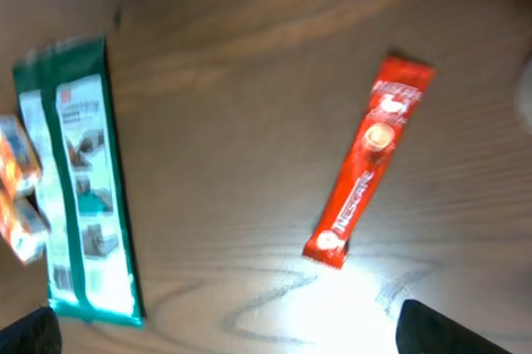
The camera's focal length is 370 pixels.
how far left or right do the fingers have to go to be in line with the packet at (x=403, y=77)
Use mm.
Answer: right by 123 millimetres
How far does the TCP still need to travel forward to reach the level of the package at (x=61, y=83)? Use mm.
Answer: 319 millimetres
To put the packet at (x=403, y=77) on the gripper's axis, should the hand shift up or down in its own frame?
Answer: up
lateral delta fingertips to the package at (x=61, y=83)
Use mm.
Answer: left by 165 millimetres
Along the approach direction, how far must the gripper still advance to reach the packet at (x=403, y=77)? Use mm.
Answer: 190 millimetres
